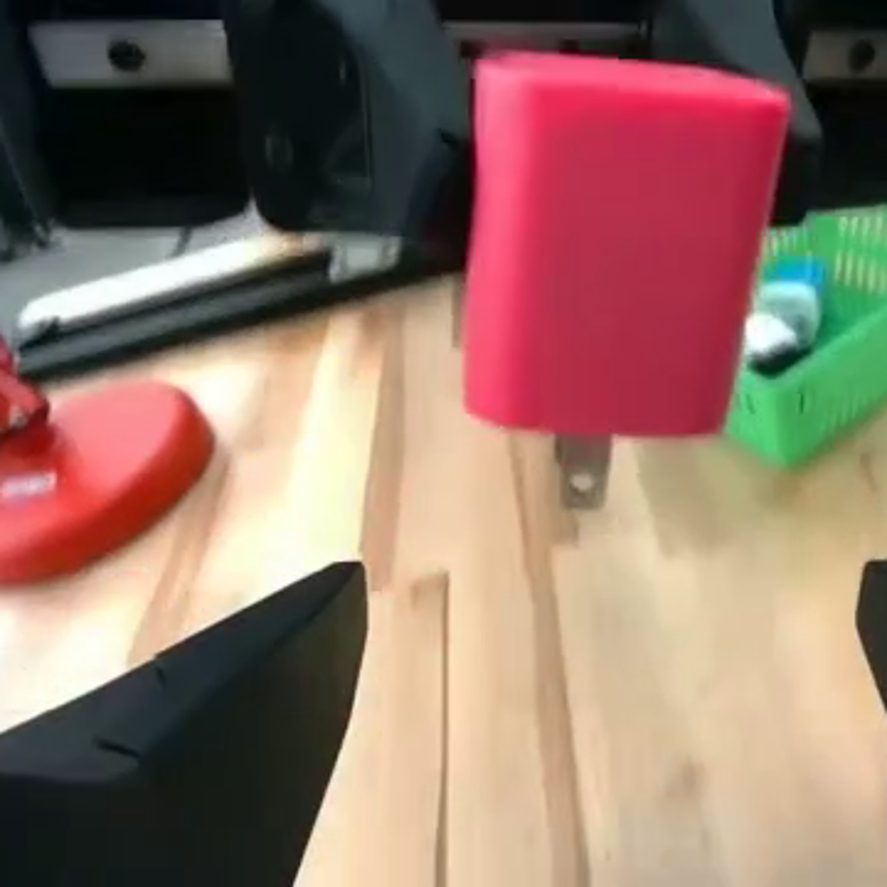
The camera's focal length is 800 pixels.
Where would the red charger block seen at (624, 146) land, bottom or top, once the image is given a quarter-turn counterclockwise?
top
Suppose the image is cut in two down the middle and only the left piece is saved. Is the red charger block seen at (624, 146) in the saved piece?
no
